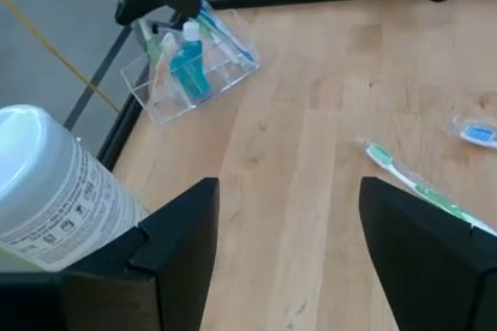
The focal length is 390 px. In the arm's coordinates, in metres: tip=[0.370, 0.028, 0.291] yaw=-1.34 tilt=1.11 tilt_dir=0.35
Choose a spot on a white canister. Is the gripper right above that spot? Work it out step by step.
White canister: pixel (21, 192)
Spot straight below the gripper: below the picture
Offset right in the picture ≈ -0.197 m
Offset up in the picture ≈ 0.085 m
Picture right, in the arm's axes = (cos(yaw), sin(yaw)) = (cos(-1.34), sin(-1.34)) = (0.229, -0.973)
Picture up, in the arm's axes = (-sin(yaw), cos(yaw)) = (0.973, 0.229)
Move = offset right × picture right + offset up × picture up = -0.197 × (0.229, -0.973) + 0.085 × (0.973, 0.229) = (0.038, 0.211) m
New position = tip + move = (0.370, 0.028) + (0.038, 0.211) = (0.408, 0.239) m
Distance to move = √(0.038² + 0.211²) = 0.214 m
Lined up (within 0.02 m)? 0.214 ≥ 0.02, so no
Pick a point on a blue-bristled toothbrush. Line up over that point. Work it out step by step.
Blue-bristled toothbrush: pixel (477, 134)
Spot straight below the gripper: below the picture
Offset right in the picture ≈ 0.176 m
Offset up in the picture ≈ 0.214 m
Picture right, in the arm's axes = (cos(yaw), sin(yaw)) = (cos(-1.34), sin(-1.34)) = (0.229, -0.973)
Picture up, in the arm's axes = (-sin(yaw), cos(yaw)) = (0.973, 0.229)
Move = offset right × picture right + offset up × picture up = 0.176 × (0.229, -0.973) + 0.214 × (0.973, 0.229) = (0.249, -0.122) m
New position = tip + move = (0.370, 0.028) + (0.249, -0.122) = (0.619, -0.094) m
Distance to move = √(0.249² + (-0.122)²) = 0.277 m
Lined up before the move (within 0.02 m)? 0.277 ≥ 0.02, so no
